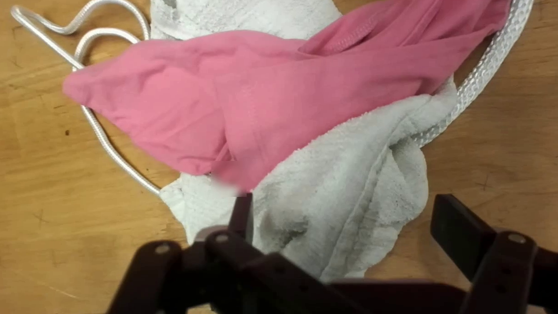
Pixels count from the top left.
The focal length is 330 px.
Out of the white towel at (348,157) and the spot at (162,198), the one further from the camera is the spot at (162,198).
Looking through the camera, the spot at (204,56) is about 24.4 cm away.
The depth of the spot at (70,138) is 29.5 cm.
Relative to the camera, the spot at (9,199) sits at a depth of 31.1 cm.
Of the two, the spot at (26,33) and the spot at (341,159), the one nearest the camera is the spot at (341,159).
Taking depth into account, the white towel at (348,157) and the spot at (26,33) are 31.2 cm apart.
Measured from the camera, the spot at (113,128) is 28.7 cm away.
